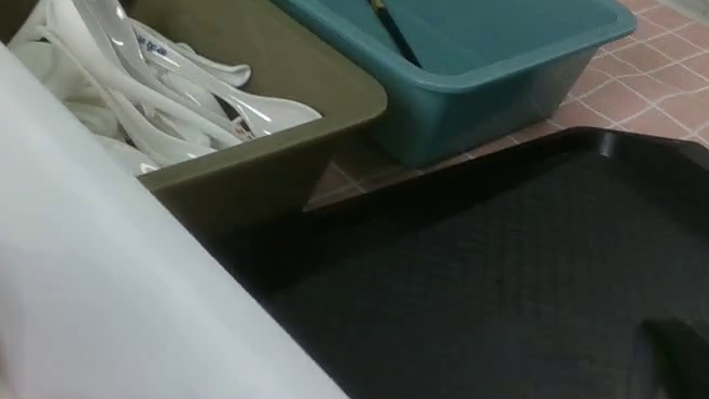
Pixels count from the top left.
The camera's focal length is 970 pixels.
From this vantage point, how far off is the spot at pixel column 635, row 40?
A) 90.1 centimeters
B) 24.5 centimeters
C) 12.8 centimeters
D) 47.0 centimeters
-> A
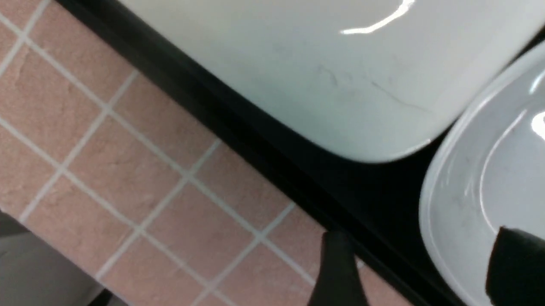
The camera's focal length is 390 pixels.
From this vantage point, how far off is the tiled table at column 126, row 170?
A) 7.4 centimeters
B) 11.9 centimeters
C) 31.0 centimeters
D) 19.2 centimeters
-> D
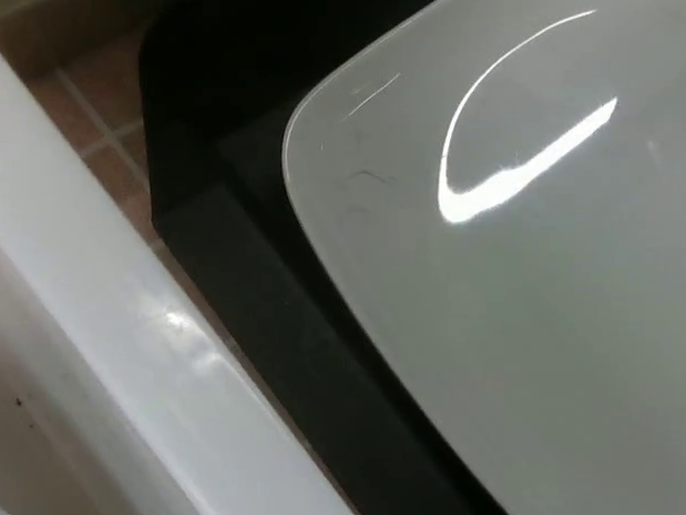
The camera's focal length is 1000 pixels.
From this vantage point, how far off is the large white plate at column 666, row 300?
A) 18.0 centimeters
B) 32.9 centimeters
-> B
